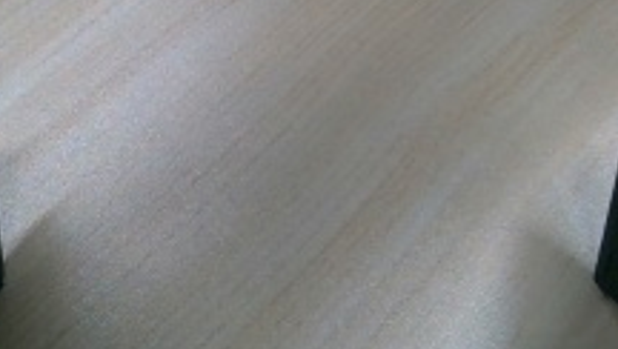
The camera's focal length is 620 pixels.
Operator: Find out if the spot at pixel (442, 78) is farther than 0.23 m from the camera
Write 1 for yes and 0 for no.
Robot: 0
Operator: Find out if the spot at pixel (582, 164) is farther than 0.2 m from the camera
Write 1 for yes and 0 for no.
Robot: 0
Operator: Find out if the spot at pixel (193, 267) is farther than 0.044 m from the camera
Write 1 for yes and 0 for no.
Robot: 1
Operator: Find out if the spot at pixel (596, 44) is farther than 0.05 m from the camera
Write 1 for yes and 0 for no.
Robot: 1
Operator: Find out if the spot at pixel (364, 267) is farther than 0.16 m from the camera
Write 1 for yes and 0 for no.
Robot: 0
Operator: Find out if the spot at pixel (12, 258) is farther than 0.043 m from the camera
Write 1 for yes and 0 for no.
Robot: 1
